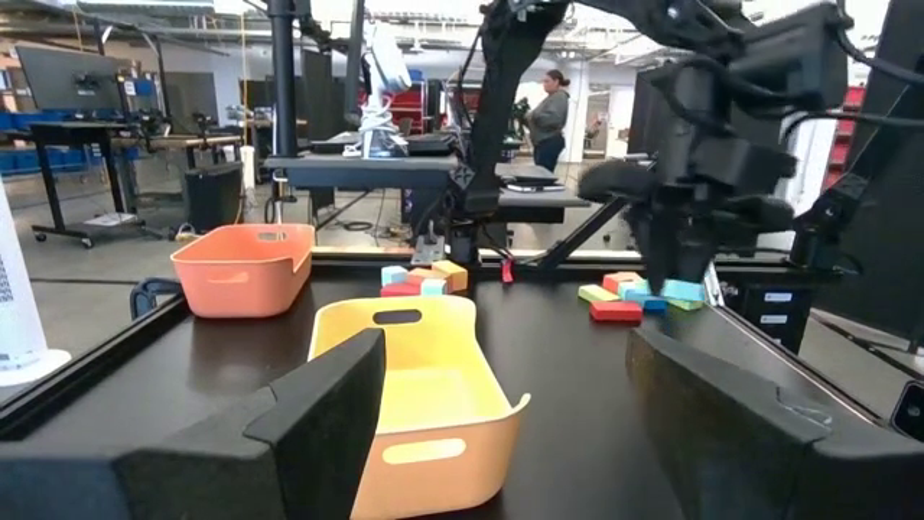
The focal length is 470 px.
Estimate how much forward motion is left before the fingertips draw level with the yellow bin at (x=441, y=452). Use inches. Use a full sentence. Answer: The fingertips would draw even with the yellow bin at (x=441, y=452) after a forward move of 5.1 inches.
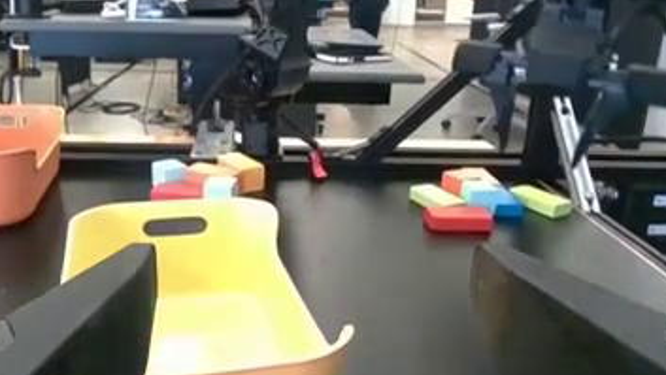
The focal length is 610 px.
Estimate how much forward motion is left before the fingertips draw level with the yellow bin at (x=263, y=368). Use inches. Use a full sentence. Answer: The fingertips would draw even with the yellow bin at (x=263, y=368) after a forward move of 4.8 inches.
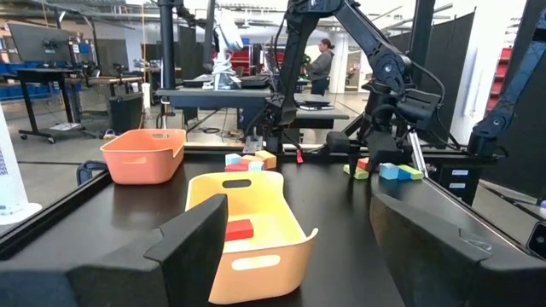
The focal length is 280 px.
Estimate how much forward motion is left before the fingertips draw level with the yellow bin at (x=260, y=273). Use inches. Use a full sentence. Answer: The fingertips would draw even with the yellow bin at (x=260, y=273) after a forward move of 4.8 inches.
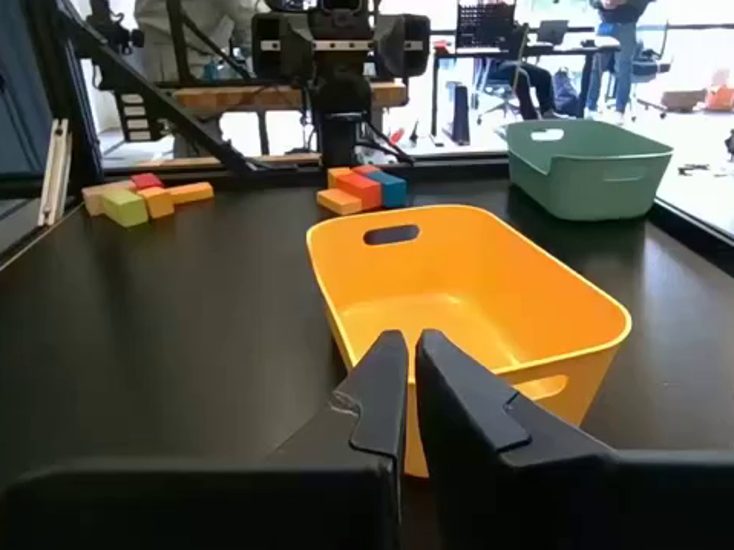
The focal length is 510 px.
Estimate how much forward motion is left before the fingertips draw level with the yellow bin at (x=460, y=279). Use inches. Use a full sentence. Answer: The fingertips would draw even with the yellow bin at (x=460, y=279) after a forward move of 11.7 inches.
